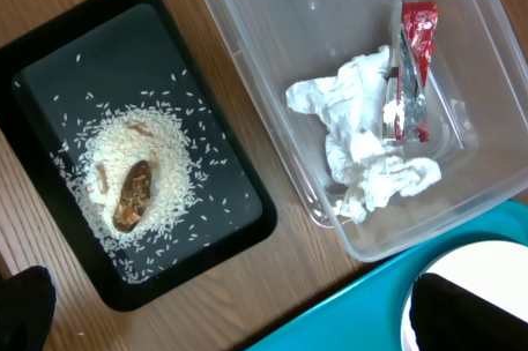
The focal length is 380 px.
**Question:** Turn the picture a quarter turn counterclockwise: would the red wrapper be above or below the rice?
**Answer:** Above

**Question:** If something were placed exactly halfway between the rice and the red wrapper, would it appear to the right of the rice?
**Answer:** Yes

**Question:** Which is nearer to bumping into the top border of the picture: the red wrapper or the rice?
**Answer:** The red wrapper

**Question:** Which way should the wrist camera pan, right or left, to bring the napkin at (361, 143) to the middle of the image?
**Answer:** Right

